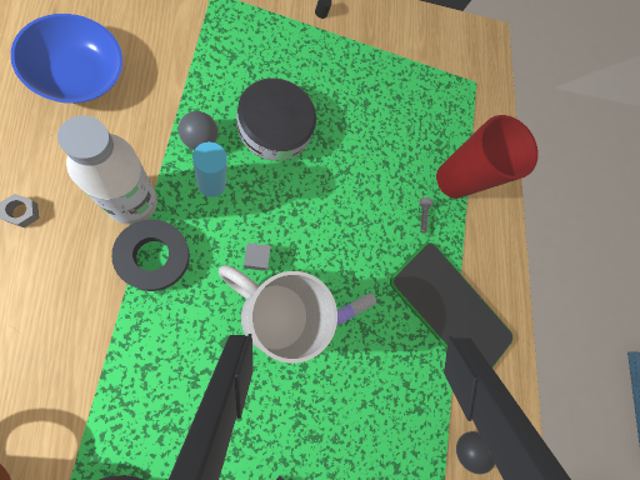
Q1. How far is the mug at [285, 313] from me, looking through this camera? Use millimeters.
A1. I'd say 403mm.

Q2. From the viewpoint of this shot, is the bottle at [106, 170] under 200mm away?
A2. nope

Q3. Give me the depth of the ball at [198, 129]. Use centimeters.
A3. The camera is 38.3cm from the ball at [198, 129].

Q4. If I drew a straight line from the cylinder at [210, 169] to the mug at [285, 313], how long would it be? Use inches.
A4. It's about 6.4in.

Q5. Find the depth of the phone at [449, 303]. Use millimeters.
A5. Approximately 447mm.

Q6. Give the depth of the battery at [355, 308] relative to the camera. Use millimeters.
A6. Its depth is about 412mm.

